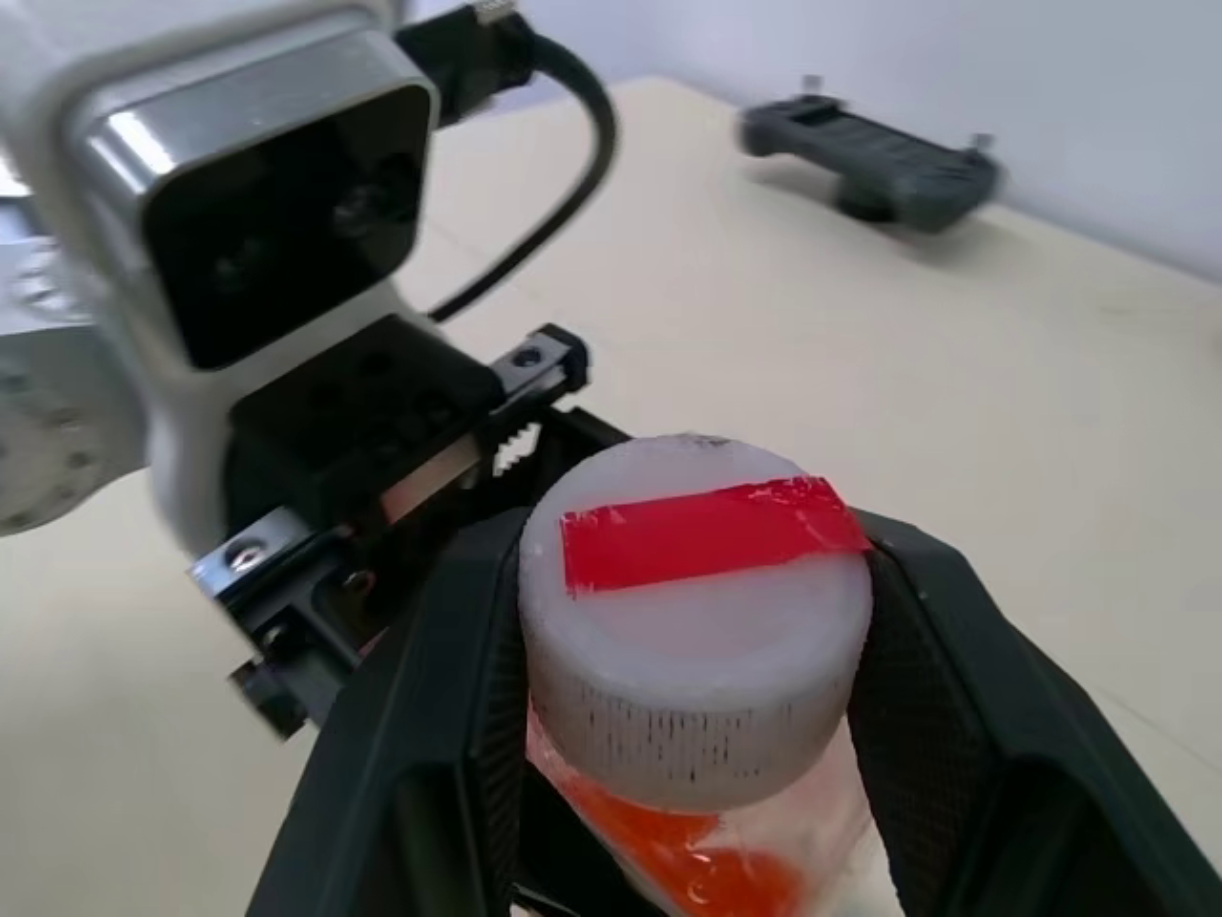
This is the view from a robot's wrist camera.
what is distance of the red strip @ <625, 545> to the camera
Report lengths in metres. Estimated at 0.079m.
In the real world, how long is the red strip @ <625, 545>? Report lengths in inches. Maybe 1.2in.
